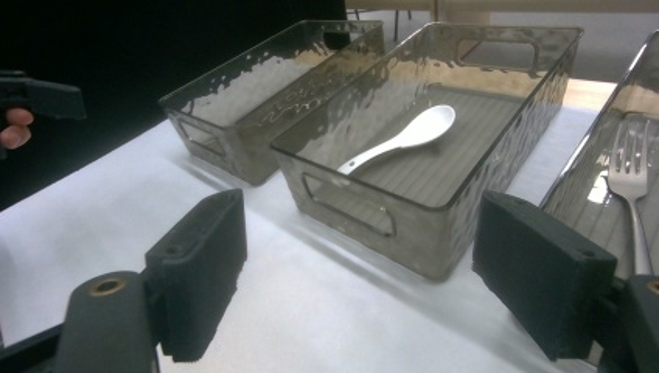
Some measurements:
* **the spot at (319, 112) camera depth:** 11.9 inches.
* **the spot at (289, 145) distance from lens:** 11.3 inches.
* **the metal fork at (633, 182) → the white spoon at (404, 140) length:** 7.1 inches.
